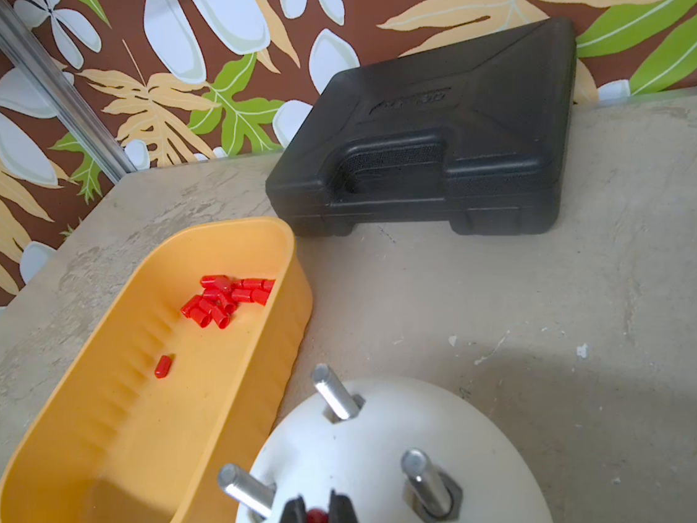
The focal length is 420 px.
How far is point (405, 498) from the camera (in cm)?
12.1
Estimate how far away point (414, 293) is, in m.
0.31
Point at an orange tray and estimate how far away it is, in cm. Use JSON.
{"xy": [114, 512], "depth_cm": 29.6}
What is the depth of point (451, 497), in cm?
12.1
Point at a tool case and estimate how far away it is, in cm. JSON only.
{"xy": [432, 136], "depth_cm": 31.0}
